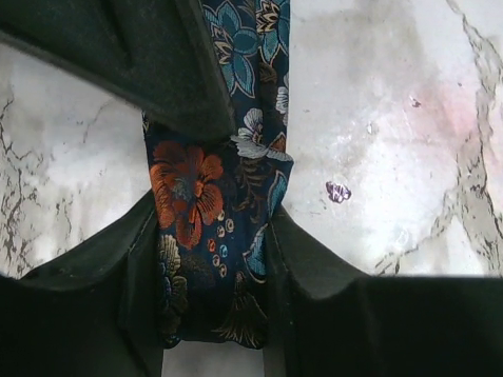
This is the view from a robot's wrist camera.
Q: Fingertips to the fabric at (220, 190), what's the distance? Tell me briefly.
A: About 3cm straight-line.
